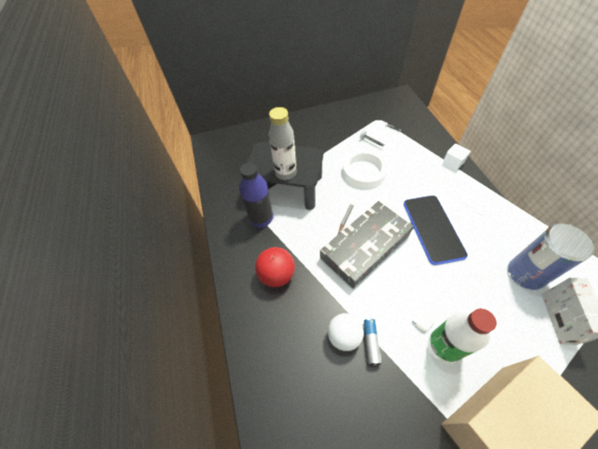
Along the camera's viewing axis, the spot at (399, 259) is 60.2 cm out.
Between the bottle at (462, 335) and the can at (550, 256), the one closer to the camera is the bottle.
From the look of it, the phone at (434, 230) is 62.4 cm from the camera.
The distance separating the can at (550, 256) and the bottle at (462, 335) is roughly 20.5 cm.
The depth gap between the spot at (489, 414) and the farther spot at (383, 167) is 32.5 cm.
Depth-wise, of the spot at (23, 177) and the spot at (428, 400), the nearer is the spot at (23, 177).
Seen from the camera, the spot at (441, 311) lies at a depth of 54.4 cm.
